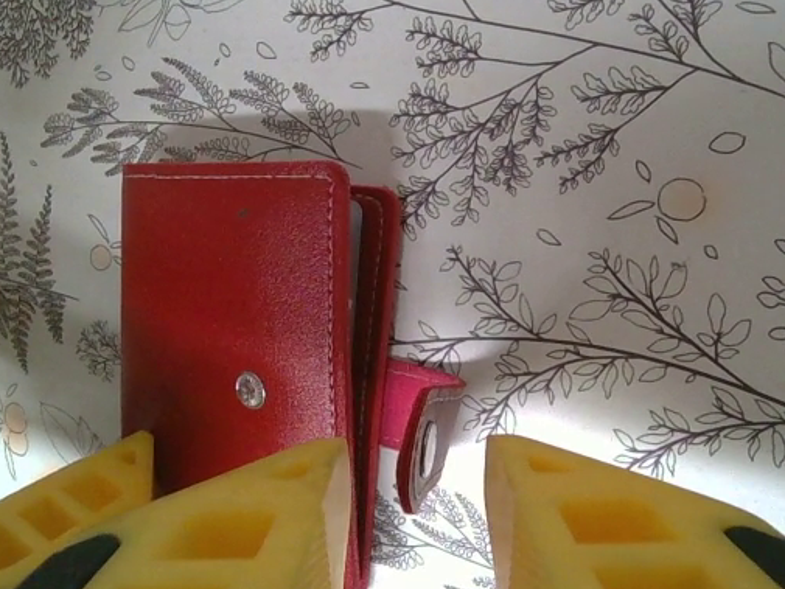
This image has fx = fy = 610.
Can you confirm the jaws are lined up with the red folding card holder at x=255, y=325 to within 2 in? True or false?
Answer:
true
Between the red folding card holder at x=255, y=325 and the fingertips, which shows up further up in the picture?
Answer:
the red folding card holder at x=255, y=325
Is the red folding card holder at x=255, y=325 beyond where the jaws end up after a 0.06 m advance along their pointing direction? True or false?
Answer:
false
